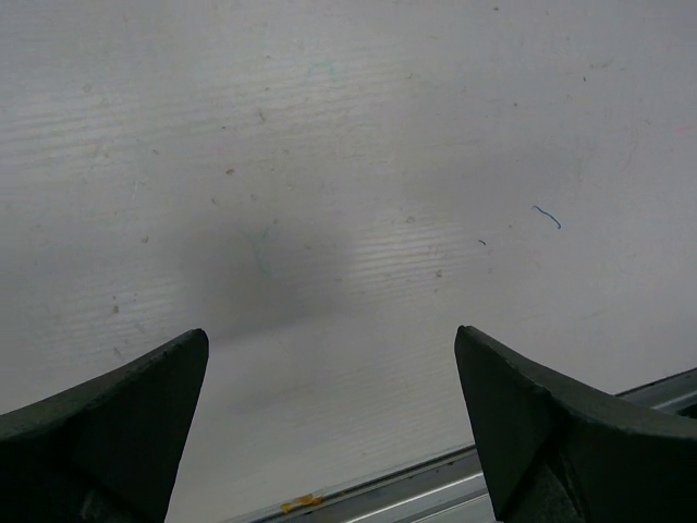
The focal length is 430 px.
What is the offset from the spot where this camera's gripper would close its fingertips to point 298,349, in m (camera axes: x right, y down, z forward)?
(-0.022, 0.020, 0.077)

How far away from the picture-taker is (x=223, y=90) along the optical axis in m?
0.19

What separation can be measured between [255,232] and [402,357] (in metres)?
0.11

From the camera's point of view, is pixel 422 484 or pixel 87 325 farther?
pixel 422 484

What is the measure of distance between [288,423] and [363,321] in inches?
2.74

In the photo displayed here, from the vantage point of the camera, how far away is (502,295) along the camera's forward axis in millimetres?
251

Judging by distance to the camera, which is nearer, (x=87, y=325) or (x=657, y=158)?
(x=87, y=325)

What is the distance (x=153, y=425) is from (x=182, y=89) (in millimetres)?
146

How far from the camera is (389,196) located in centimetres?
22.1

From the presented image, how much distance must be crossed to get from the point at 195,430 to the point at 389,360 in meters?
0.11

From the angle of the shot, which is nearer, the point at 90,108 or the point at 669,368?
the point at 90,108

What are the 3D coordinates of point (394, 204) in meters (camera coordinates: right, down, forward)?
(0.021, -0.032, 0.223)

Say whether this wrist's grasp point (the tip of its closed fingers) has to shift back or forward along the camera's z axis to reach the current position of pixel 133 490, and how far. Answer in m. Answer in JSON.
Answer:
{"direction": "back", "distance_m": 0.052}

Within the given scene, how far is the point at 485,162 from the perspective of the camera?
9.12 inches

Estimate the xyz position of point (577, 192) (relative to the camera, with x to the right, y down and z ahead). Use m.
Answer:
(0.132, -0.043, 0.250)

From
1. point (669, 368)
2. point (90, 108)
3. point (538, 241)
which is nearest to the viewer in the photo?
point (90, 108)

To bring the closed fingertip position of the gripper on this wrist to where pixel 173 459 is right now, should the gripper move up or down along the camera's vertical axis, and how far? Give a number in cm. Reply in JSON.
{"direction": "down", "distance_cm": 3.0}

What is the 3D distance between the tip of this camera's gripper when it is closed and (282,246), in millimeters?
78

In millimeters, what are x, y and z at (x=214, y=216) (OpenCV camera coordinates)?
(-67, -23, 201)

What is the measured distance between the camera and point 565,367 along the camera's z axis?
0.904ft

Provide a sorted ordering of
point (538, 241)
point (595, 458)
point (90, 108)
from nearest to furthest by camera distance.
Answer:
point (595, 458)
point (90, 108)
point (538, 241)

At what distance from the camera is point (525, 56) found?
0.23 metres

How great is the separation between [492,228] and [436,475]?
0.521ft

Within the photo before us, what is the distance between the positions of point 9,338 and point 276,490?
0.509ft

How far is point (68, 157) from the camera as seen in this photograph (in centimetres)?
18.1

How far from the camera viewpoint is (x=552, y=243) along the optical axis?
25.3 cm

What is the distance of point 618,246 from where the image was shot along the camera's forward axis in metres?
0.27
